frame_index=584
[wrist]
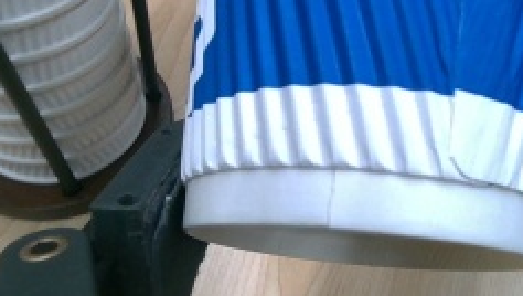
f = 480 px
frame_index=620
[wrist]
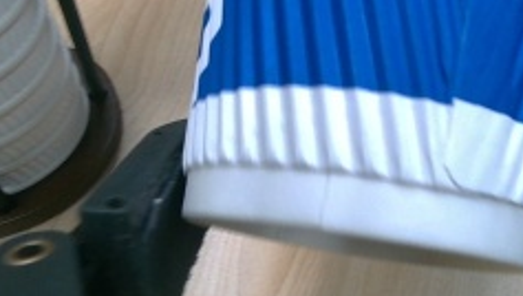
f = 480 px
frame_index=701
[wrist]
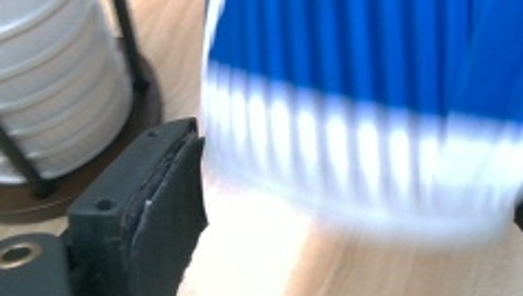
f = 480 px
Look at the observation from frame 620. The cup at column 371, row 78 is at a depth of 5.7 cm.
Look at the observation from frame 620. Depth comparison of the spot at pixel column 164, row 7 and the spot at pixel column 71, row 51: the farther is the spot at pixel column 164, row 7.
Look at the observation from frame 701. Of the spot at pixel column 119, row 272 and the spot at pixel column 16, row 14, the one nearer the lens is the spot at pixel column 119, row 272.
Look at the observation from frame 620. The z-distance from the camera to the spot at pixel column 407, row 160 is 5.4 cm.
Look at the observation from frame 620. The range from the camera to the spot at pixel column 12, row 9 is 16.2 cm.
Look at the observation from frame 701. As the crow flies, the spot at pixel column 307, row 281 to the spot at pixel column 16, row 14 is 13.8 cm.
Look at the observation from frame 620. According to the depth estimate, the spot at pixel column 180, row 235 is 8.2 cm from the camera.
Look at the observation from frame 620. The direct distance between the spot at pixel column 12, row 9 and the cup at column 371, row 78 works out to 14.6 cm.
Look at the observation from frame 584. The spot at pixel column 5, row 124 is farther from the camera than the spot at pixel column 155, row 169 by 11.4 cm.
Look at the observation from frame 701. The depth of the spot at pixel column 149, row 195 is 8.0 cm.
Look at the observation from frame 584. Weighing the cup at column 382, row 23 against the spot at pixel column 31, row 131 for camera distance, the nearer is the cup at column 382, row 23.
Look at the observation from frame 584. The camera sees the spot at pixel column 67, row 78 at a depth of 18.5 cm.
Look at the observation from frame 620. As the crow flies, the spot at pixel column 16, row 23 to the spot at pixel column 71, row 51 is 8.3 cm.
